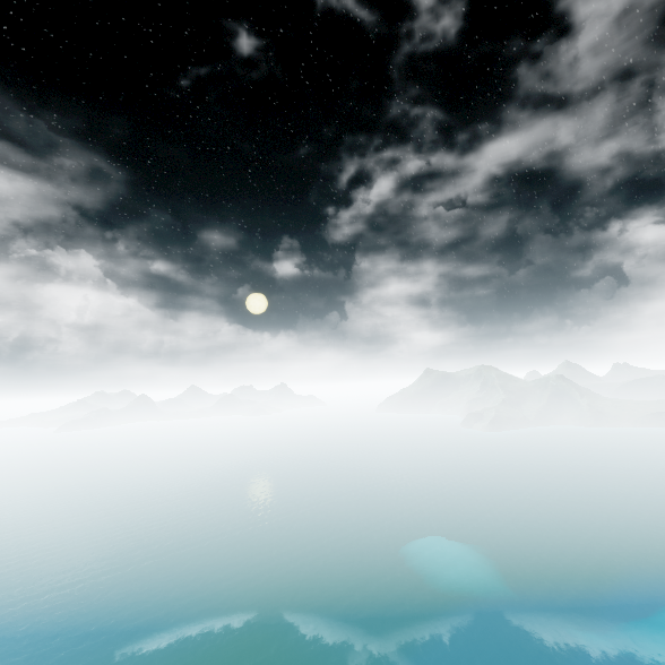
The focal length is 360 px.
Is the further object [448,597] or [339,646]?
[448,597]

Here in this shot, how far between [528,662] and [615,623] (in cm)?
1740

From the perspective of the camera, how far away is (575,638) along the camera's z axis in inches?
2309

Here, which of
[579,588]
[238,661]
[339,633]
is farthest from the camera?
[579,588]

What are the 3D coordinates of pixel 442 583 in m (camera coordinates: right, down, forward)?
(23.09, 53.24, 75.19)

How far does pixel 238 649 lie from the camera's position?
216ft

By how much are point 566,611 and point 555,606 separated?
70.9 inches

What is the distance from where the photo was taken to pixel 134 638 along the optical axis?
227 feet

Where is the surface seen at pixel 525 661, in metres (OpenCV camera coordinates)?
(31.75, 54.70, 58.98)

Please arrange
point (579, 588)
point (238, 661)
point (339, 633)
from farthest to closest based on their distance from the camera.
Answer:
point (579, 588)
point (339, 633)
point (238, 661)

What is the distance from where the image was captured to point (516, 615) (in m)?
66.4

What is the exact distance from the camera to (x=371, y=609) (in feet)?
251

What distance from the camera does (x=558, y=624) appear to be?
62449 mm

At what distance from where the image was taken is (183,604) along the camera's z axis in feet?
257

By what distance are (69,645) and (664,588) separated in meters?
115

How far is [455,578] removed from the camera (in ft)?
247

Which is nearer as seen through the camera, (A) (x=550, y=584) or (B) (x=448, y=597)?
(B) (x=448, y=597)

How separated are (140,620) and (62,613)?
788 inches

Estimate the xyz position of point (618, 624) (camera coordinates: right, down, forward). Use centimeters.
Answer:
(4857, 5035, 6106)

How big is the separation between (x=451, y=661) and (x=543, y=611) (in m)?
19.9

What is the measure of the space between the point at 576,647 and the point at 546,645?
4.42 m

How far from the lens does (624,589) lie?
245 ft

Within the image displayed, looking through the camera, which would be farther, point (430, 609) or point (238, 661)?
point (430, 609)
